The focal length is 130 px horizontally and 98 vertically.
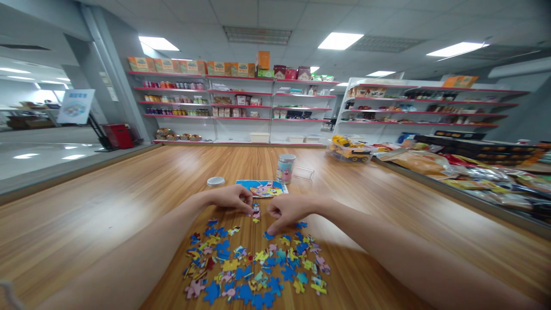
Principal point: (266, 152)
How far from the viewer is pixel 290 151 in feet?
2.693

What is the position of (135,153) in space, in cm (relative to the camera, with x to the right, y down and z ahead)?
(-68.4, 0.5, 70.2)

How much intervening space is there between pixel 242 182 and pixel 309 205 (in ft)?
0.849

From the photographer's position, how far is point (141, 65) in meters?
2.003

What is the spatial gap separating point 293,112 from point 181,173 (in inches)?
104.48

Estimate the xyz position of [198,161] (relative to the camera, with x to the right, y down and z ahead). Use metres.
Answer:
(-0.315, 0.054, 0.618)

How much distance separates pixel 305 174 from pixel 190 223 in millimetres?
414

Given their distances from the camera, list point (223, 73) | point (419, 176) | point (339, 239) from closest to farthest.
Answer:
point (339, 239) → point (419, 176) → point (223, 73)

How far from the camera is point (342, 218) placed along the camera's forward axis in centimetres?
22.1

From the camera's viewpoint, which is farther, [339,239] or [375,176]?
[375,176]

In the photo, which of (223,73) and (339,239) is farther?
(223,73)

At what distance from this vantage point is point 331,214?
22.9cm

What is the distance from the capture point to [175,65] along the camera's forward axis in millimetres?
2073

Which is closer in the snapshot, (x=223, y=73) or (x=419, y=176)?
(x=419, y=176)

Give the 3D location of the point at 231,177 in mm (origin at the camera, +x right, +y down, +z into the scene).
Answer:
(-127, 116, 482)

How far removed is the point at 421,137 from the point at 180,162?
1.344m

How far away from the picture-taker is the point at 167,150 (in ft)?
2.527

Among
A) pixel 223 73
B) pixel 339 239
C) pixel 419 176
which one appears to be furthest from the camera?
pixel 223 73

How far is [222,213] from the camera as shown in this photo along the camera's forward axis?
1.036ft

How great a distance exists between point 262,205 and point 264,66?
2.644 metres

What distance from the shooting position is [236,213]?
0.317m

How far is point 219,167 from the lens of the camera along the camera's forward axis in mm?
570

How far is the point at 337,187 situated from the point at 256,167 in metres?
0.314
